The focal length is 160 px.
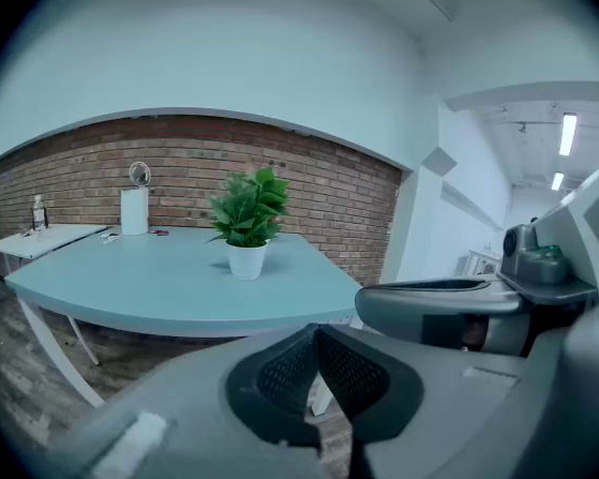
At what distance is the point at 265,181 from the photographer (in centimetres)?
35.7

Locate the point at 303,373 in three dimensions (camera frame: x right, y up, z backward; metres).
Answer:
(0.001, -0.081, -0.080)

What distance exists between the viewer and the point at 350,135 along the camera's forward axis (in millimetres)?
886

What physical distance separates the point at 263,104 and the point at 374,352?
1041 millimetres

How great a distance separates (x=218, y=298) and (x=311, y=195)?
88.0cm

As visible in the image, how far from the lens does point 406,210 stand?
1162mm

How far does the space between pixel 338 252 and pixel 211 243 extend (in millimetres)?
875

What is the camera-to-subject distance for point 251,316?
0.278 m

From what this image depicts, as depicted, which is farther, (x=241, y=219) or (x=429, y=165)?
(x=429, y=165)

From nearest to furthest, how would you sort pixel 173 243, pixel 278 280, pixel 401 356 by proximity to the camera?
1. pixel 401 356
2. pixel 278 280
3. pixel 173 243

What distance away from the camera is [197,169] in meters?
0.824

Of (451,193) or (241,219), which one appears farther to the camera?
(451,193)

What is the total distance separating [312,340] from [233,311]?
9.81 inches

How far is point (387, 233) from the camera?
1.313m

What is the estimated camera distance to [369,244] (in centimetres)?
128.1

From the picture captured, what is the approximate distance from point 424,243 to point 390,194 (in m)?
0.554

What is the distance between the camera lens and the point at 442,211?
1471mm

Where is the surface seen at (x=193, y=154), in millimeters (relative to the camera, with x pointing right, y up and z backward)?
(-611, 486, -796)

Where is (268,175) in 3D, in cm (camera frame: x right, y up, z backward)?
(-6.9, 14.2, -34.4)

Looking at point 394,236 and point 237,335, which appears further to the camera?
point 394,236

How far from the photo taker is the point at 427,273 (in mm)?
1622

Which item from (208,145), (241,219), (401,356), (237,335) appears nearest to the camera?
(401,356)

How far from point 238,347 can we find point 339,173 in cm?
116.0
